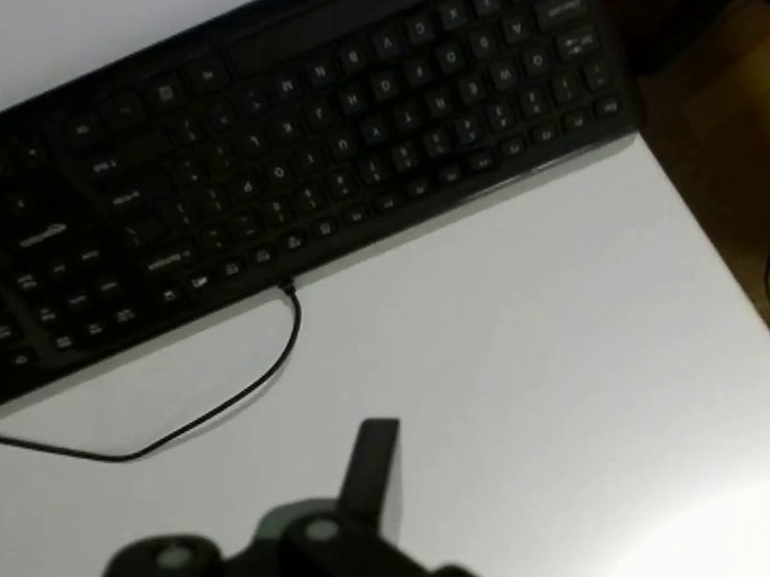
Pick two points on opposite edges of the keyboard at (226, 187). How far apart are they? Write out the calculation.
Real size ≈ 13.3 cm
Endpoints: (163, 42), (270, 288)
Size in the image = √((270 - 163)² + (288 - 42)²) = 268 px
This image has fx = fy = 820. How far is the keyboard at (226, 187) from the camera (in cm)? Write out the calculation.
Distance from the camera = focal length × real size / size in the image = 820 × 13.3 / 268 = 40.7 cm
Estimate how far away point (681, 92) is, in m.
1.131
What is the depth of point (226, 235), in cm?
43.9
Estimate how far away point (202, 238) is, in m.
0.439
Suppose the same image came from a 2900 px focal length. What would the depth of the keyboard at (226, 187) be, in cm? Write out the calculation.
Distance from the camera = focal length × real size / size in the image = 2900 × 13.3 / 268 = 143.9 cm
